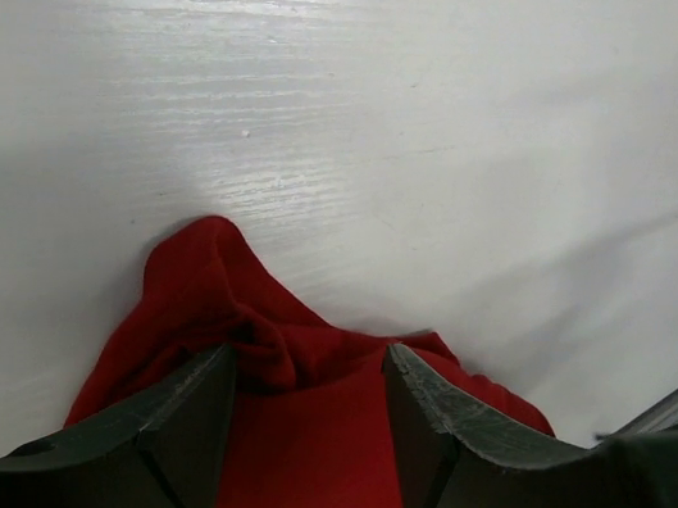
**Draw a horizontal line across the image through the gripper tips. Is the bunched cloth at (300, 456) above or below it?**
Below.

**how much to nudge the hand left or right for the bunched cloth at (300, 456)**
0.4 cm left.

